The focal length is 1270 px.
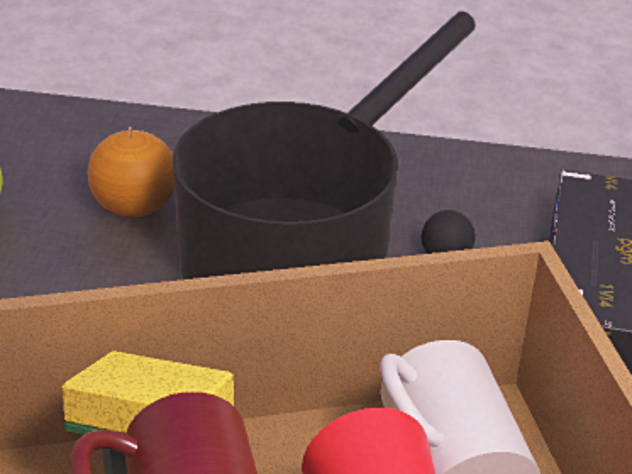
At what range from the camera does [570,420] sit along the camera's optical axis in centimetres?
80.8

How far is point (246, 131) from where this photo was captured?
103.1 centimetres

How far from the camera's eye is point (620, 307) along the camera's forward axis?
0.892m

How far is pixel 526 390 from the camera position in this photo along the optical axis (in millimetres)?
881

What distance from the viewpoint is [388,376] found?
765 mm

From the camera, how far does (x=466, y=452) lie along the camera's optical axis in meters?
0.745

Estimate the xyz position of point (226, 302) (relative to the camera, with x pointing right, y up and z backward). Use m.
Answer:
(-0.056, -0.041, -0.798)

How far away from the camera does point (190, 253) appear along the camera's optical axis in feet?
3.127

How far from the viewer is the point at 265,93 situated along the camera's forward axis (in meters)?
2.841

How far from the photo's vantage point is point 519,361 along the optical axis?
0.888 metres
